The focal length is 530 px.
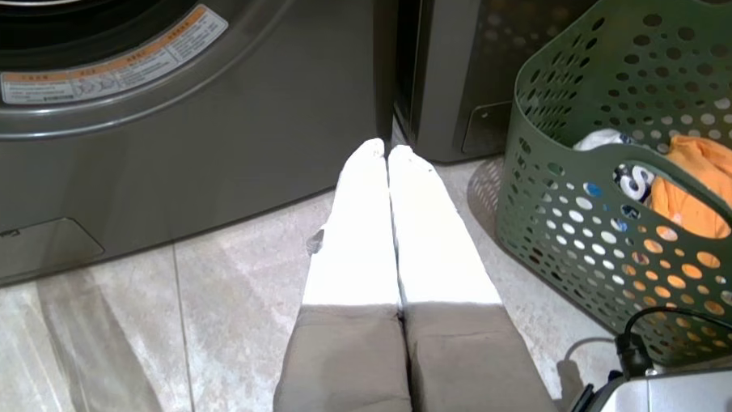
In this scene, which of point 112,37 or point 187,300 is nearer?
point 112,37

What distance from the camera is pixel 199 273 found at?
2.530ft

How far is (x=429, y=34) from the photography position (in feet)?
2.082

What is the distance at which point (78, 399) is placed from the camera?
674 mm

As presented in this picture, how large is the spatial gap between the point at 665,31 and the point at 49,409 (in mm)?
916

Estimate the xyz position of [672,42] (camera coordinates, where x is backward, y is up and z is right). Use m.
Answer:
(-0.652, 0.200, 0.374)

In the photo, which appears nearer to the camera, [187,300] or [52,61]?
[52,61]

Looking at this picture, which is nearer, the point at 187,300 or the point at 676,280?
the point at 676,280

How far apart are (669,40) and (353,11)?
0.395 metres

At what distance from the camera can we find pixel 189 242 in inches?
31.39

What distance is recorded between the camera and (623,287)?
61.6 cm

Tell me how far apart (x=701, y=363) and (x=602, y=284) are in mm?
143

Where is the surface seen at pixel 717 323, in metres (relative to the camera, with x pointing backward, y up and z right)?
(-0.539, -0.117, 0.351)

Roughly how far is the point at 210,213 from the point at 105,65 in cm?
30.8

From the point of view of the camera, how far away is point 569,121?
78.4cm

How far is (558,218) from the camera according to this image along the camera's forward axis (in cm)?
60.9

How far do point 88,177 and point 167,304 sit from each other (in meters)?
0.232

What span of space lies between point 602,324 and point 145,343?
24.84 inches

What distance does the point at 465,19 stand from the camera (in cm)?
61.1

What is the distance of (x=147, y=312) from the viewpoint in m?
0.739

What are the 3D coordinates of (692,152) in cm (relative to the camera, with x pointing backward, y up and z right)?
(-69.8, 7.0, 42.5)
